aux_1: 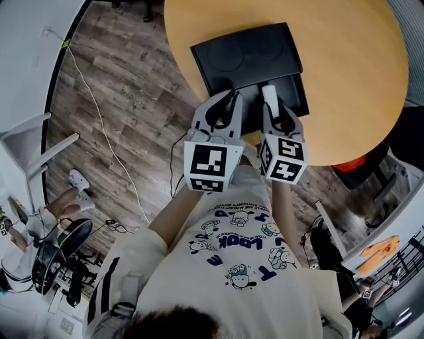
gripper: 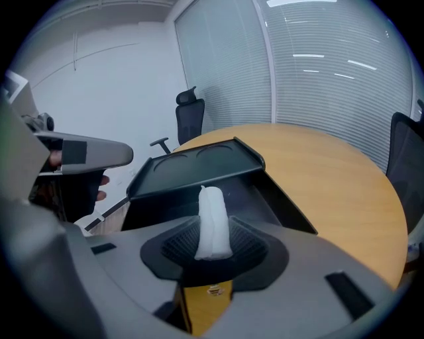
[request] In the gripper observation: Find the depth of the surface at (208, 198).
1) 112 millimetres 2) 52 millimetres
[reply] 1
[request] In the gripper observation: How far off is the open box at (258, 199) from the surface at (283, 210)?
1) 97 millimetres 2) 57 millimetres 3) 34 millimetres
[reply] 2
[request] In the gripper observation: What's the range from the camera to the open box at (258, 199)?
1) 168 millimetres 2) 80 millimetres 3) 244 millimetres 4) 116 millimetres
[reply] 1
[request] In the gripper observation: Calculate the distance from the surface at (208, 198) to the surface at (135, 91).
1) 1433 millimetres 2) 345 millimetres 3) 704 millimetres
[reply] 1
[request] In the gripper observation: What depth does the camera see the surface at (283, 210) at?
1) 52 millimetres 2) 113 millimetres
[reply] 2
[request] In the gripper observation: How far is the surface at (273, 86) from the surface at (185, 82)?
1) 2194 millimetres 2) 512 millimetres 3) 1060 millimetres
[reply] 3
